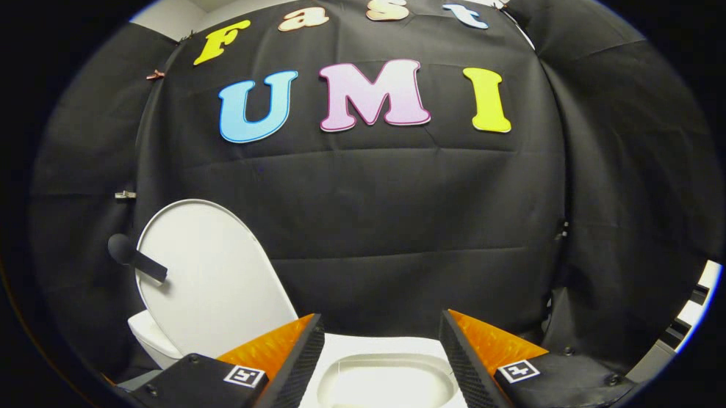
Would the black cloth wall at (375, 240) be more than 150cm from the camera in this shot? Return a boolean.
False

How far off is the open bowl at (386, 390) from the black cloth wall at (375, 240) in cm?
Around 51.2cm.

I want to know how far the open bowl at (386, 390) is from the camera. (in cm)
41.3cm or so.

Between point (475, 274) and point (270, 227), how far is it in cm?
That's roughly 72.3cm.

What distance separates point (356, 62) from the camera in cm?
The camera is 73.2cm from point (356, 62).

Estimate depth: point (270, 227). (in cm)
75.6cm or so.

